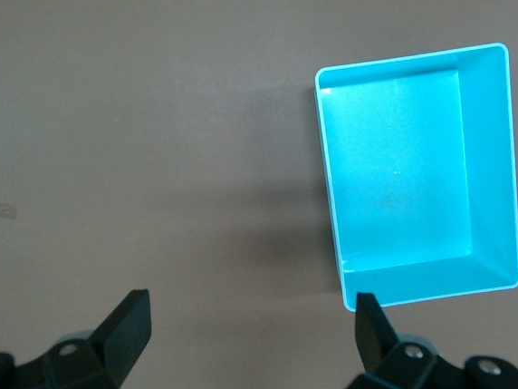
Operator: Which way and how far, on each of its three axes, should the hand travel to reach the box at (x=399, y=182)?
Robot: 202 mm right, 1 mm up and 384 mm forward from the fingertips.
